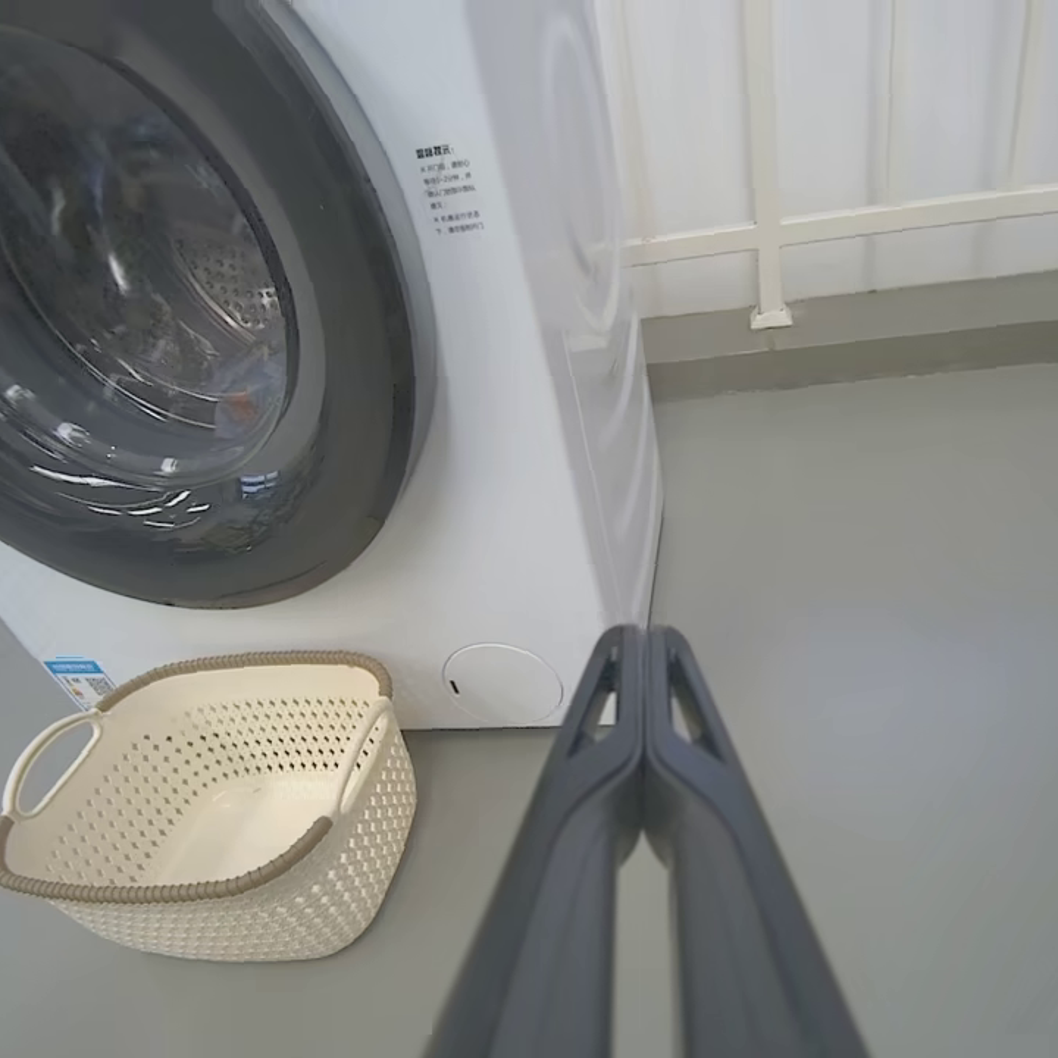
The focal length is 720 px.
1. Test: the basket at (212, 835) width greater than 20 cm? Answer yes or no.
yes
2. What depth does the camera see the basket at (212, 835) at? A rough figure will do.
64 cm
